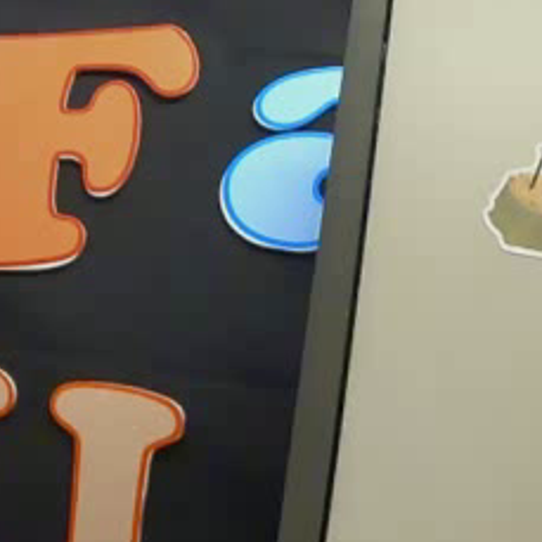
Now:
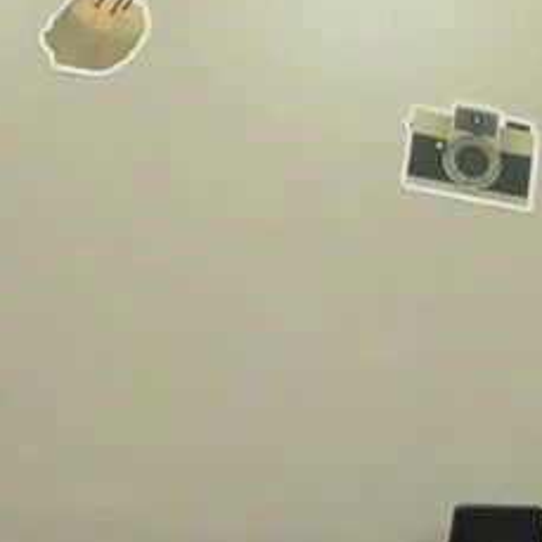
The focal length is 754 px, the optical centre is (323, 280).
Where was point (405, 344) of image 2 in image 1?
out of view
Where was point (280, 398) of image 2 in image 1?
out of view
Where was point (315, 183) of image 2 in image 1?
out of view
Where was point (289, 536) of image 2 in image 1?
out of view
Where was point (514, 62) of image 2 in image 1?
out of view
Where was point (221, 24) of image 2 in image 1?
out of view
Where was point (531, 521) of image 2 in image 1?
out of view
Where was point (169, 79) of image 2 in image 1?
out of view
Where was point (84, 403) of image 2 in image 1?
out of view
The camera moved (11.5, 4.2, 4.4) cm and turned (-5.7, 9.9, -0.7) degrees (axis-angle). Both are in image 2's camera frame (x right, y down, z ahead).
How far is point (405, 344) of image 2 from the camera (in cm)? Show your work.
Match in image 1: out of view, so can't triangulate
Depth by eye ≈ 24.8 cm
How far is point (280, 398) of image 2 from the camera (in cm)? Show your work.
Match in image 1: out of view, so can't triangulate
Depth by eye ≈ 24.1 cm
